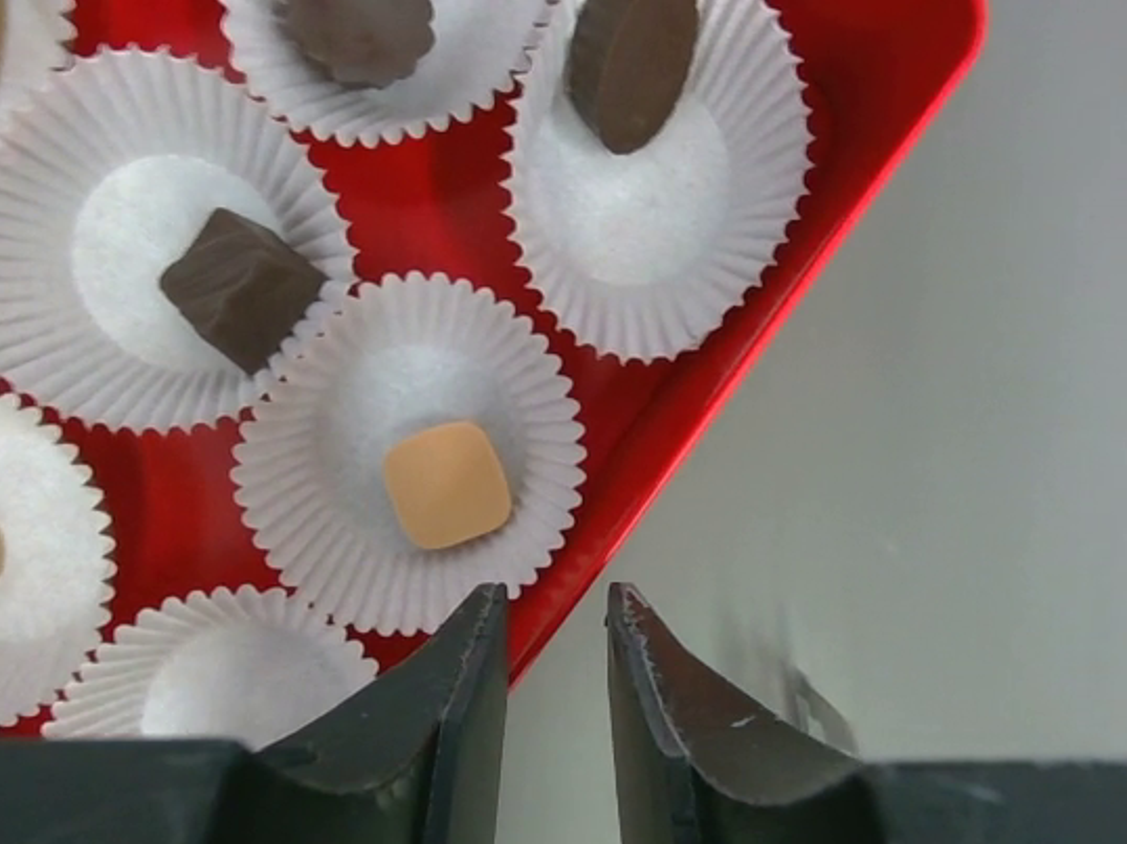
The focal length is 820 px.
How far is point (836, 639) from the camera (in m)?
0.22
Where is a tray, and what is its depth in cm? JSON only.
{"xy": [422, 204], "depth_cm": 18.3}
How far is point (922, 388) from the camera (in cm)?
21.3
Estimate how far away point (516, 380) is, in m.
0.17
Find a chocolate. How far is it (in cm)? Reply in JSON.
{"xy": [239, 283], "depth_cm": 15.8}
